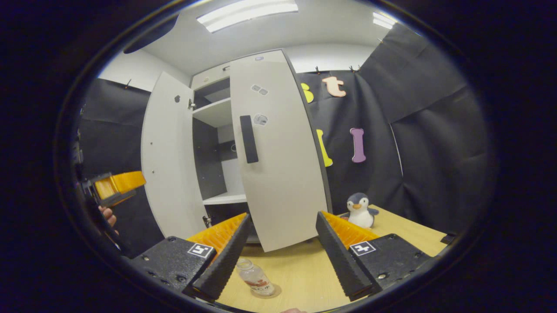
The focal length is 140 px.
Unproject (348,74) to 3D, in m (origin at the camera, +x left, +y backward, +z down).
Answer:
(-0.628, -0.920, -0.872)

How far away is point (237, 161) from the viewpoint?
80.0cm

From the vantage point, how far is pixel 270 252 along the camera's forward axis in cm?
49.7

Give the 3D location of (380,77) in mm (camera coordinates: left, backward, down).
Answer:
(-784, -666, -720)

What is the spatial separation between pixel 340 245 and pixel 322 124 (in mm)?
1004

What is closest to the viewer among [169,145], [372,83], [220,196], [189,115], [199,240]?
[199,240]

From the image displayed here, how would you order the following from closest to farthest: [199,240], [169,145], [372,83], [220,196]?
[199,240] → [169,145] → [220,196] → [372,83]

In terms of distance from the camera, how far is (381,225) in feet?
1.58

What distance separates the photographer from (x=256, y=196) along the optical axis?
0.39 meters

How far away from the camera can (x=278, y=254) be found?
0.47 metres

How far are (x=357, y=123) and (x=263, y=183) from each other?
924 mm

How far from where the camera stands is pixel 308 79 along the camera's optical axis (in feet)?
3.35

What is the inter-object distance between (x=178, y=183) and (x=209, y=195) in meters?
0.22

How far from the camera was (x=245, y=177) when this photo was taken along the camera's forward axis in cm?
39.5

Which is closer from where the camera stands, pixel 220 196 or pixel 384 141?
pixel 220 196

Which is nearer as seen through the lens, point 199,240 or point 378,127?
point 199,240

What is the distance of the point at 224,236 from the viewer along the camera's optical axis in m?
0.10

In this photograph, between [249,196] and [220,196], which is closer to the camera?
[249,196]

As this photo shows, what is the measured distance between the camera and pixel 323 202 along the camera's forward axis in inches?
17.08

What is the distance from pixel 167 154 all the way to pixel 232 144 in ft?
1.49

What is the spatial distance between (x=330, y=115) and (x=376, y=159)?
537mm

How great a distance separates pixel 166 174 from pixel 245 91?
42.8cm

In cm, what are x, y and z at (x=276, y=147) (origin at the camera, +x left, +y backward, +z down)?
(1.0, -42.6, -4.5)
